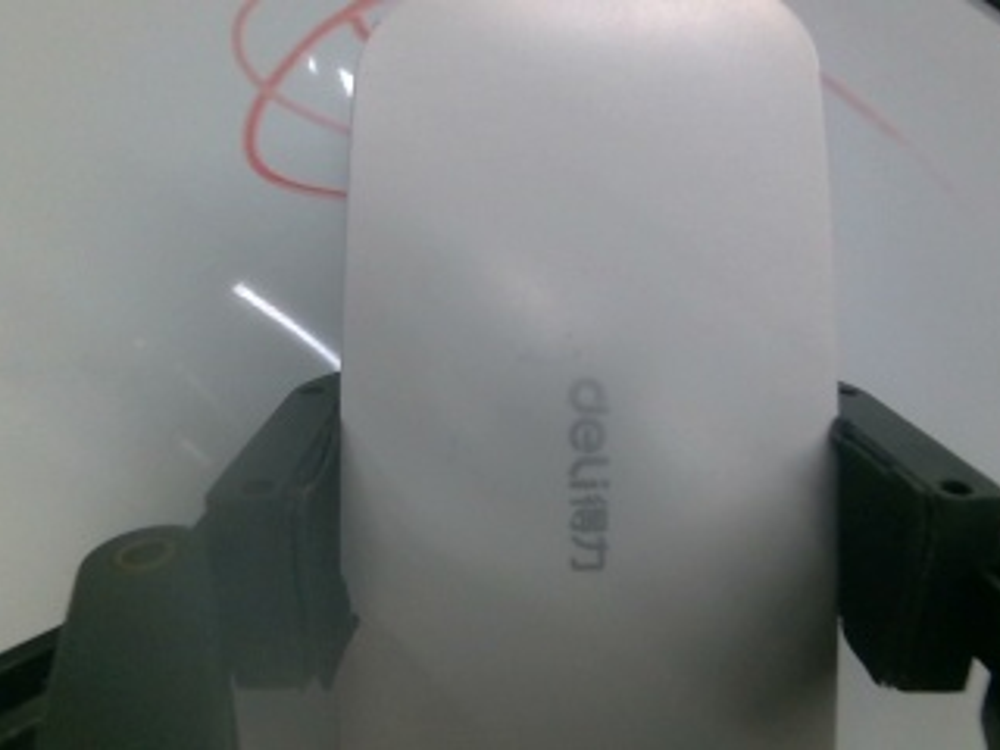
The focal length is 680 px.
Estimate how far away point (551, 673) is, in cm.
8.3
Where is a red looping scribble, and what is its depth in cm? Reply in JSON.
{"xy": [273, 82], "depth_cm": 11.7}
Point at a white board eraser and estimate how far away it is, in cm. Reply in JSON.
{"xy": [589, 339], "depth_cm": 8.2}
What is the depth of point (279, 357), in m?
0.116
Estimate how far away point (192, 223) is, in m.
0.118
